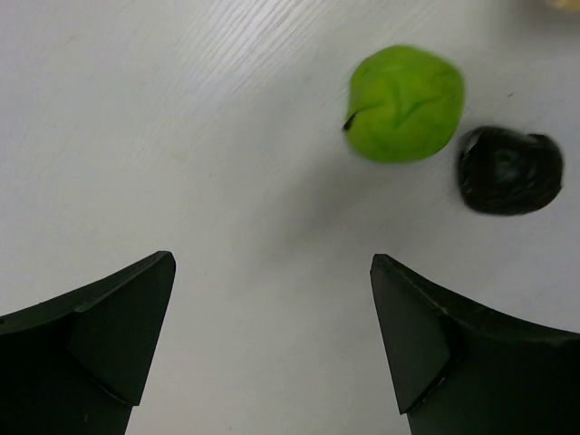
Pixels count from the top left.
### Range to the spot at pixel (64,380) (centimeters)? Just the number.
7.9

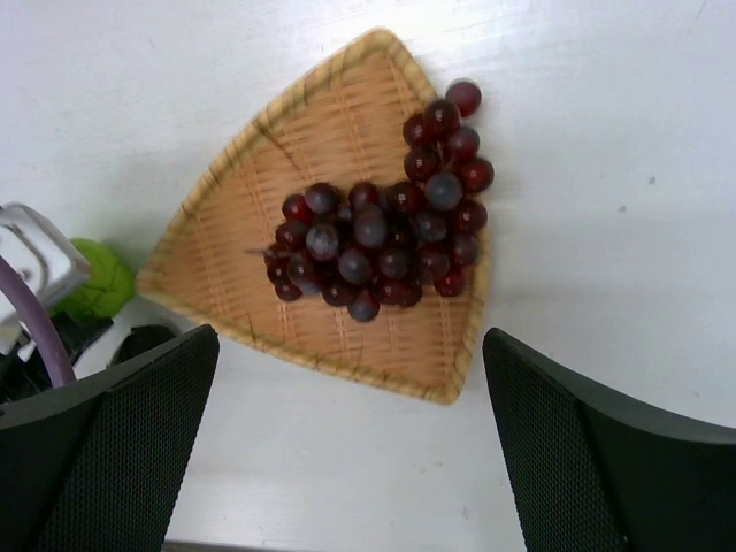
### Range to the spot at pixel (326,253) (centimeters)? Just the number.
24.7

